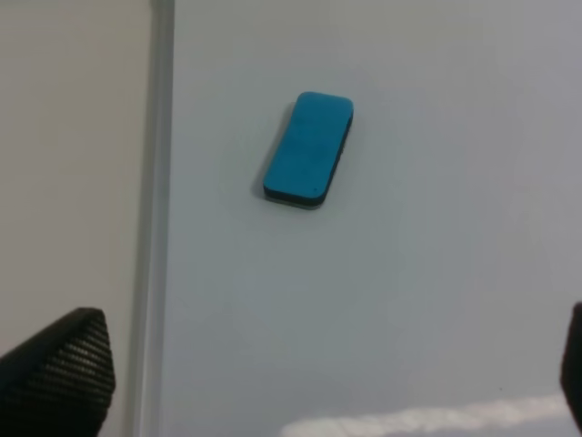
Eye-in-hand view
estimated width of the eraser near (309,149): 4.7 centimetres
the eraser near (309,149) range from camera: 40.7 centimetres
